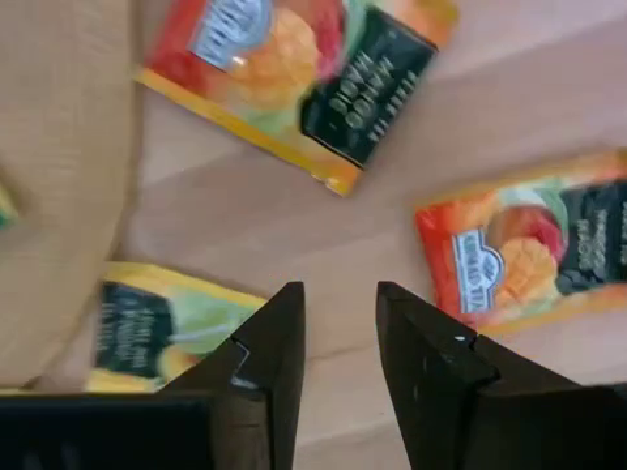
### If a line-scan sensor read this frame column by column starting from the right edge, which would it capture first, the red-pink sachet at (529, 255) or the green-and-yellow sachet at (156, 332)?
the red-pink sachet

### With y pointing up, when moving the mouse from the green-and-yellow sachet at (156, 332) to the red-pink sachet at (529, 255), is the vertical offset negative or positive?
positive

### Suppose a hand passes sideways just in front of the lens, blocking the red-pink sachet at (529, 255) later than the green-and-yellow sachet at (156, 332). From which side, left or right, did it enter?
left

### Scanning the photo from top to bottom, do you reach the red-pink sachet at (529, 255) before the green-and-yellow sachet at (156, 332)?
yes

